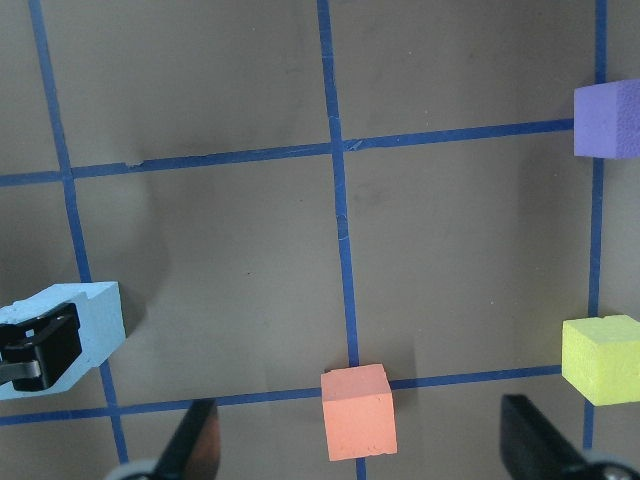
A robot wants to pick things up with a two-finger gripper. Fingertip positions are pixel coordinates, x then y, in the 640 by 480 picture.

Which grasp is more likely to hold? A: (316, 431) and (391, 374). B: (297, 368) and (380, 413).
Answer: A

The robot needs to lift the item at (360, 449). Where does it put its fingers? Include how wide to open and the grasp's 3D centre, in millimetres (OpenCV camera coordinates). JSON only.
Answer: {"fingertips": [[313, 413], [401, 403]], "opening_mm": 82, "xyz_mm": [33, 157, 434]}

